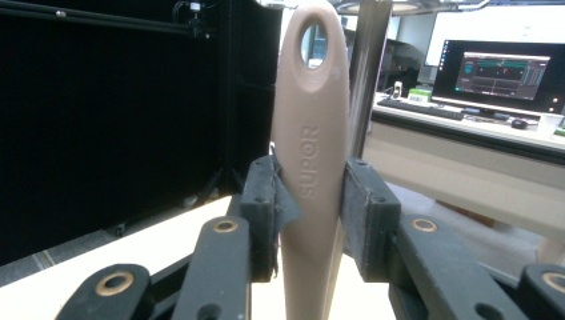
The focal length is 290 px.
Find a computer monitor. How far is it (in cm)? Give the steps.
Location: (499, 76)
Edges: (497, 111), (500, 43)
Size in the image = sqrt((500 - 497)^2 + (111 - 43)^2) = 68 px
Physical size ≈ 34.8 cm
Depth = focal length * physical size / size in the image = 290 * 34.8 / 68 = 148.4 cm
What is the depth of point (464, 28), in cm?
333.5
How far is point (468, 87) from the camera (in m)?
1.607
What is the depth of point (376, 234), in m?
0.075
